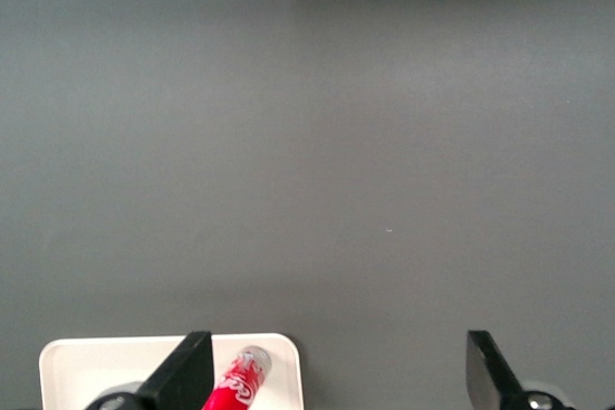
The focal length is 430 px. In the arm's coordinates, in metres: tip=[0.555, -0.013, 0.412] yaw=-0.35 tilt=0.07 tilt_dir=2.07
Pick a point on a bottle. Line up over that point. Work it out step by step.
Bottle: at (229, 401)
Where the gripper would land: (372, 205)
Error right in the picture ≈ -0.151 m
Error up in the picture ≈ -0.193 m
Picture right, in the arm's axes = (cos(yaw), sin(yaw)) = (cos(-0.35), sin(-0.35)) = (0.939, -0.343)
Picture up, in the arm's axes = (-sin(yaw), cos(yaw)) = (0.343, 0.939)
Move = error right × picture right + error up × picture up = -0.151 × (0.939, -0.343) + (-0.193) × (0.343, 0.939) = (-0.208, -0.129) m
Target = tip + move = (0.555, -0.013) + (-0.208, -0.129) = (0.347, -0.142) m
Distance to move = √((-0.208)² + (-0.129)²) = 0.245 m
Already lined up (within 0.02 m)? 0.245 ≥ 0.02, so no
